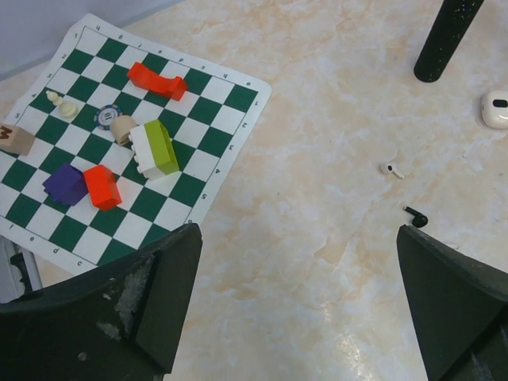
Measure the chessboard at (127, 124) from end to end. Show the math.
True span: about 33.4 cm
Endpoints: (53, 262), (169, 49)
Span in the image = sqrt((169 - 53)^2 + (262 - 49)^2) = 243 px
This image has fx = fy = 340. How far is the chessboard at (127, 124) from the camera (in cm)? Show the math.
Depth = focal length * true span / span in the image = 340 * 33.4 / 243 = 46.7 cm
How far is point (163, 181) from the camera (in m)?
0.446
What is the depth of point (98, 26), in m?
0.525
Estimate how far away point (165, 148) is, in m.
0.426
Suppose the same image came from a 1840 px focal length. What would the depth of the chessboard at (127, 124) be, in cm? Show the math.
Depth = focal length * true span / span in the image = 1840 * 33.4 / 243 = 252.9 cm
